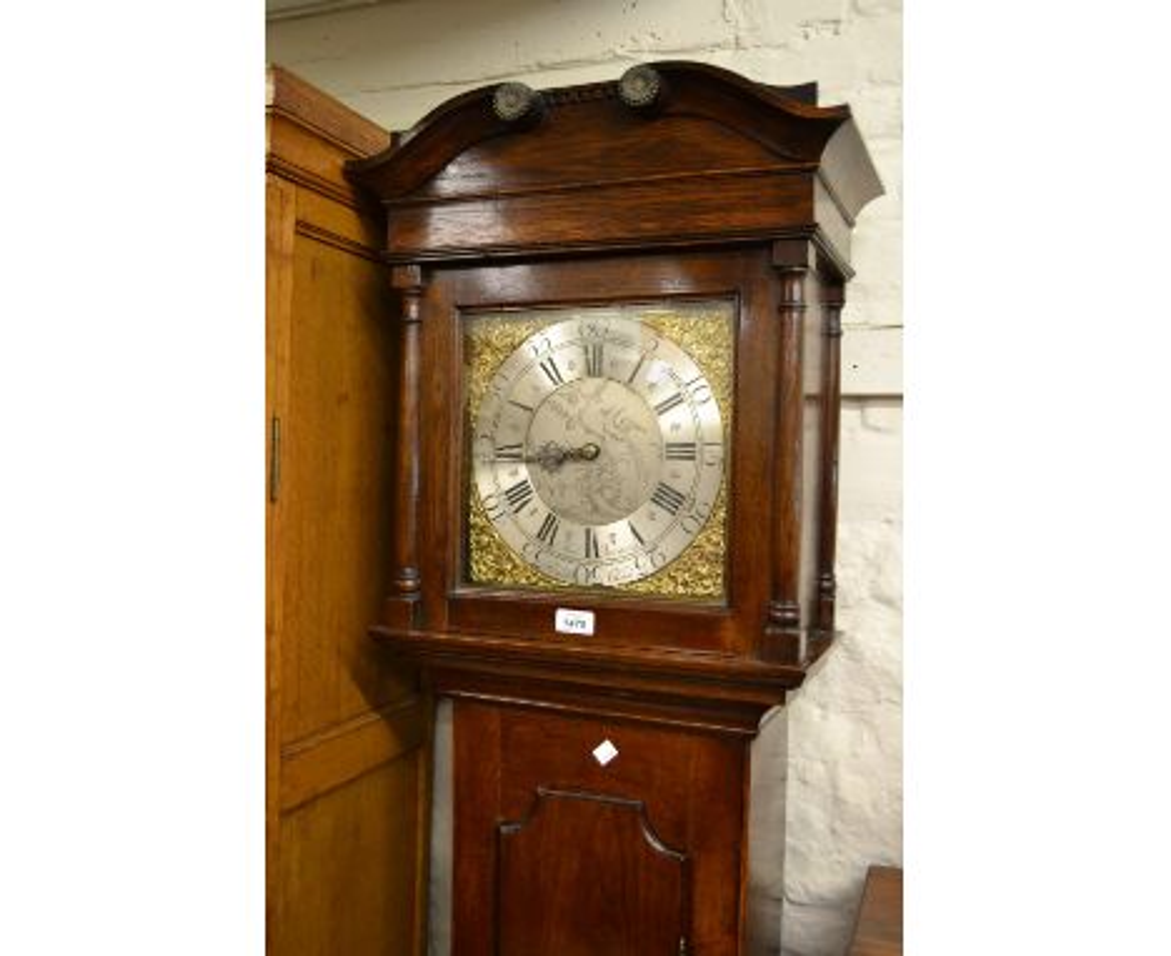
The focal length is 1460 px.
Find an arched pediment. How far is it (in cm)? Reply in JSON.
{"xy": [619, 166], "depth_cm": 153.2}
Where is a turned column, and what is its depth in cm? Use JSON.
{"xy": [786, 456], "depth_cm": 149.0}
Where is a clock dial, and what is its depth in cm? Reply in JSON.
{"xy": [599, 449], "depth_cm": 157.4}
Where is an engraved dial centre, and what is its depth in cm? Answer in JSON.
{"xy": [596, 451], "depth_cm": 157.4}
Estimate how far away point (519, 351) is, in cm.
160.9
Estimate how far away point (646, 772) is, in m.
1.603
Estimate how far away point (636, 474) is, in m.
1.561
